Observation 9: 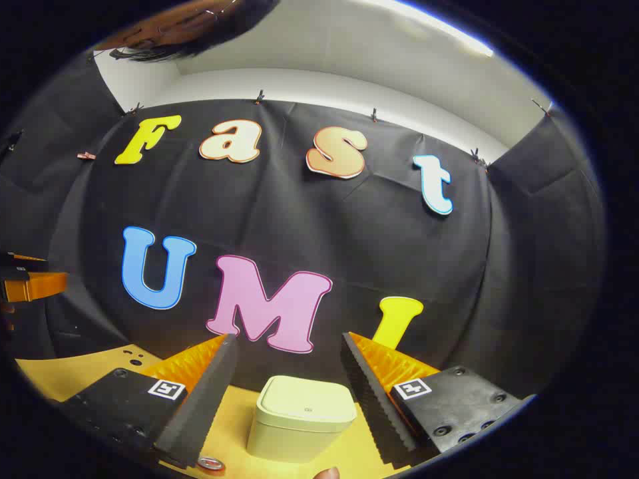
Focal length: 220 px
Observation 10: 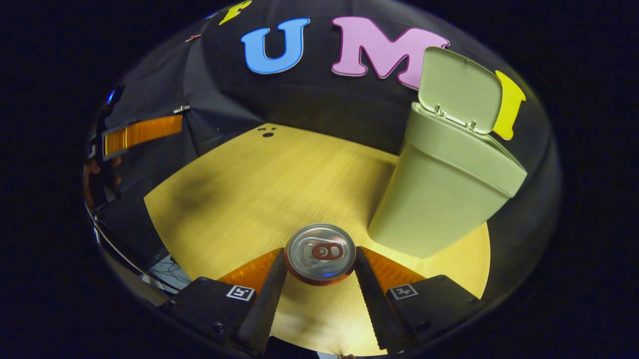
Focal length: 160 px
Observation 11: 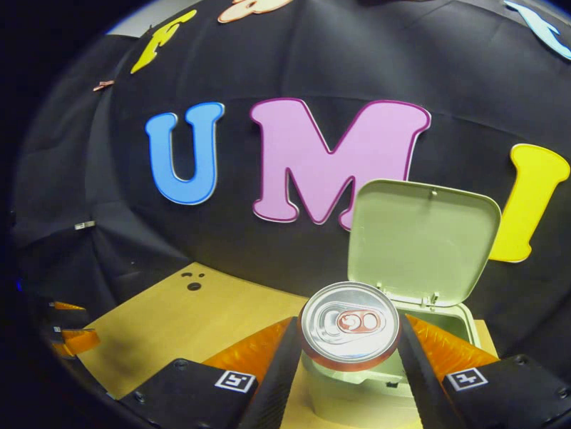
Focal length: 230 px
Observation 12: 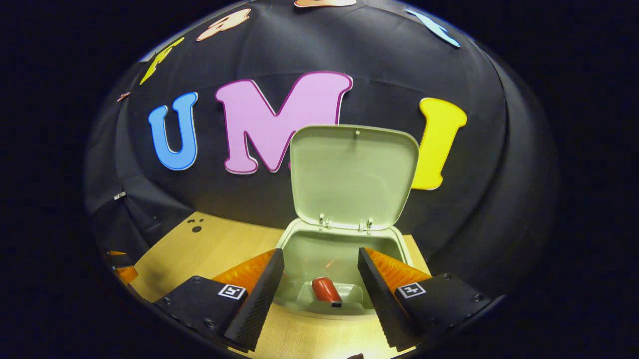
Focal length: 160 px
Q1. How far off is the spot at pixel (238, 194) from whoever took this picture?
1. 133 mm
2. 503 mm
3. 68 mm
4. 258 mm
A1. 2

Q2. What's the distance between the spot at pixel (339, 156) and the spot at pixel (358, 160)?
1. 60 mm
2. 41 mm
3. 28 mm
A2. 3

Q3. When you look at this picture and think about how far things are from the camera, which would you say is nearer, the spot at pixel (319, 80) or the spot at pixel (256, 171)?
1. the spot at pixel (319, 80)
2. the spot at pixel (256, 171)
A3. 1

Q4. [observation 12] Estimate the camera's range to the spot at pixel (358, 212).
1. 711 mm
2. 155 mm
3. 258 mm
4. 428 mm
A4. 3

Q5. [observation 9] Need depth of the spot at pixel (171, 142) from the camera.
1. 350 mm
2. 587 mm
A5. 2

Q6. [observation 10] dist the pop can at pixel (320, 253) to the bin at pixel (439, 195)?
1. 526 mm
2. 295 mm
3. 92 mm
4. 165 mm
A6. 4

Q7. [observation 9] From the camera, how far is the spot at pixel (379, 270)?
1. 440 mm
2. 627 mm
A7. 2

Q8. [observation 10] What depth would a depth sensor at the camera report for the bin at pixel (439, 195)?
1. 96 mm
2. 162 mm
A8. 2

